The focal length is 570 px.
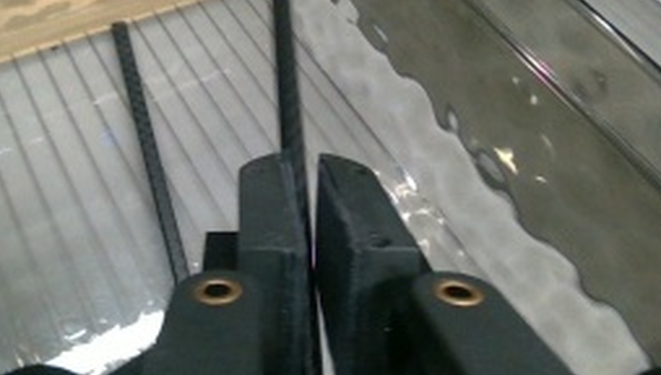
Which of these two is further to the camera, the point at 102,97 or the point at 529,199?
the point at 102,97

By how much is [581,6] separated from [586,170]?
48 mm

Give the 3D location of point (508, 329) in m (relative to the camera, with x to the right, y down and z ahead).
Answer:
(0.019, 0.016, 0.067)

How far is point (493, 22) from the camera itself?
156 mm

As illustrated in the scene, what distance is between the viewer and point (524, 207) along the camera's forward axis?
0.17 metres

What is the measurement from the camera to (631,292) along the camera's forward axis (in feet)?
0.51

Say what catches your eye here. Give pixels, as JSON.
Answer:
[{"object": "thin black chopstick", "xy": [282, 50]}]

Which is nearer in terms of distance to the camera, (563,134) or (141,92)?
(563,134)

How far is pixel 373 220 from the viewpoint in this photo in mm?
85

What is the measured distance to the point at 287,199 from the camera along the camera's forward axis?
0.09m

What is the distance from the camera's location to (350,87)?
0.22 metres

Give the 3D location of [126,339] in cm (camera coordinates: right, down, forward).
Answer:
(-6.2, 4.6, 16.5)

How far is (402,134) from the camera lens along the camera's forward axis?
208mm

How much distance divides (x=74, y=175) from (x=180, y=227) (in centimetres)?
4.2

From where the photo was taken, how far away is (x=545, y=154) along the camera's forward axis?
0.523 feet

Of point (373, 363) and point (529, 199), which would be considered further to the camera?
point (529, 199)

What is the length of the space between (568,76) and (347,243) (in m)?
0.12

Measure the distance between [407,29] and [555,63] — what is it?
45mm
